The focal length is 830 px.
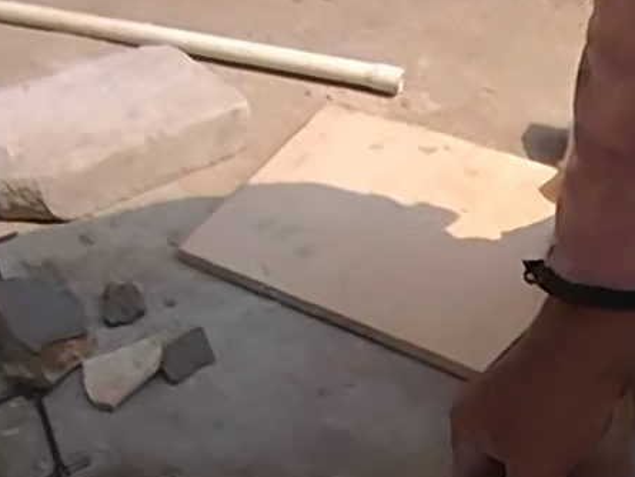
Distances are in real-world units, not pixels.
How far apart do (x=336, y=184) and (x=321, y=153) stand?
0.068m

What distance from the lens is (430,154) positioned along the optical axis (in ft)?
3.407

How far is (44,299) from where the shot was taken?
82.4cm

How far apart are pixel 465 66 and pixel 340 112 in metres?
0.259

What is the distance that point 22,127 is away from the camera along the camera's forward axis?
0.957 m

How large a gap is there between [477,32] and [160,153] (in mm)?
645

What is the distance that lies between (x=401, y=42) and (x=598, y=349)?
104.5 centimetres

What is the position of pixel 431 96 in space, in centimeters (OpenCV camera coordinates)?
(16.8, -20.9, 122.0)

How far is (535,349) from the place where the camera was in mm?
377

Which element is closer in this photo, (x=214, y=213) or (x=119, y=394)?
(x=119, y=394)

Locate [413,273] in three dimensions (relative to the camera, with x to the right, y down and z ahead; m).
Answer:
(0.101, 0.037, 0.875)

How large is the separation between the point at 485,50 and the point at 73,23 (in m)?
0.663

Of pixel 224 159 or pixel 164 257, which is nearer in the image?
pixel 164 257

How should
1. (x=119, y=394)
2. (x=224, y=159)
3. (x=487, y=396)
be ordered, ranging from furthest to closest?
1. (x=224, y=159)
2. (x=119, y=394)
3. (x=487, y=396)

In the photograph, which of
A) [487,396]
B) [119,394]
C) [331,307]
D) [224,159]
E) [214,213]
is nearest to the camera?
[487,396]

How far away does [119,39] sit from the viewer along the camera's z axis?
132.7cm

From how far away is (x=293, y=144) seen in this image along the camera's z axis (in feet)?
3.458

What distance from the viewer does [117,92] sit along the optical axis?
3.379ft

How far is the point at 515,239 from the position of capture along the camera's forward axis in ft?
2.976

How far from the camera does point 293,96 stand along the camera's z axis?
1.208 m

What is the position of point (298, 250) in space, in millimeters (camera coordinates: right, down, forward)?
(-20, 13, 895)

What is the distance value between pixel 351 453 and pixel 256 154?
1.592ft

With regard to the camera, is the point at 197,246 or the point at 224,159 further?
the point at 224,159
